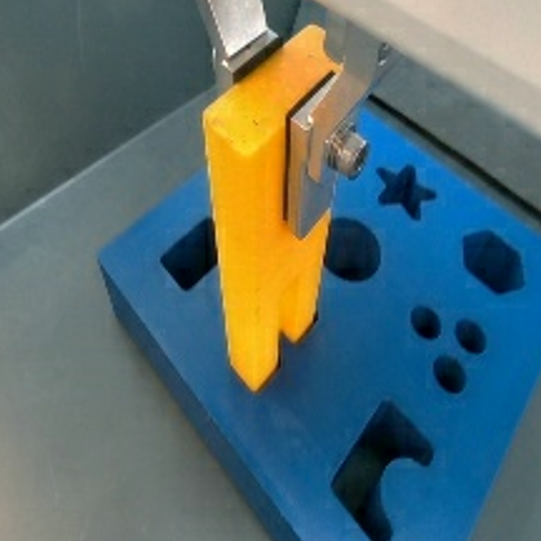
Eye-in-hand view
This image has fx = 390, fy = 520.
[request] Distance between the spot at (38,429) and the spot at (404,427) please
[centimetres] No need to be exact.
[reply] 22 centimetres
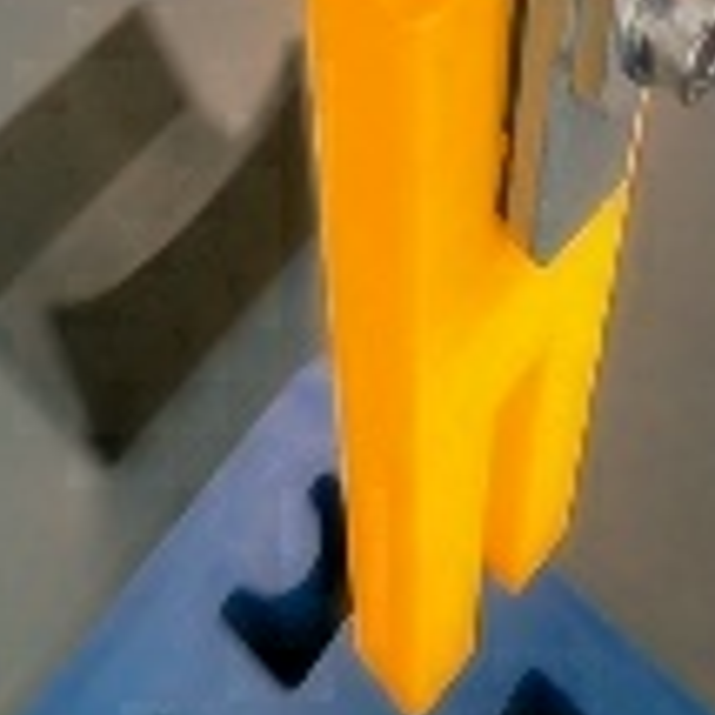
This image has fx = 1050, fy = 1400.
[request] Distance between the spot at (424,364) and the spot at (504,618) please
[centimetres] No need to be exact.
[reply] 18 centimetres
